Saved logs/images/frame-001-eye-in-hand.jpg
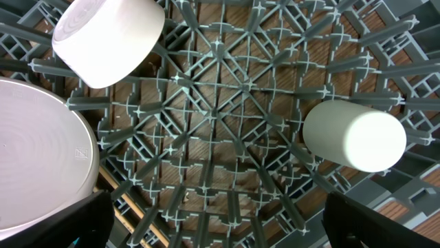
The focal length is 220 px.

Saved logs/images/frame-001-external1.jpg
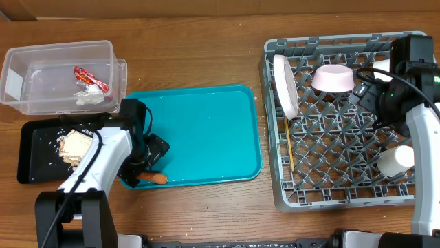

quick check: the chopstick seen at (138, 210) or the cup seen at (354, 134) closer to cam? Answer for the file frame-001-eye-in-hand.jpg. I'd say the cup.
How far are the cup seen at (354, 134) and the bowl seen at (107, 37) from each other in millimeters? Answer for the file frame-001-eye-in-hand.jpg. It's about 241 millimeters.
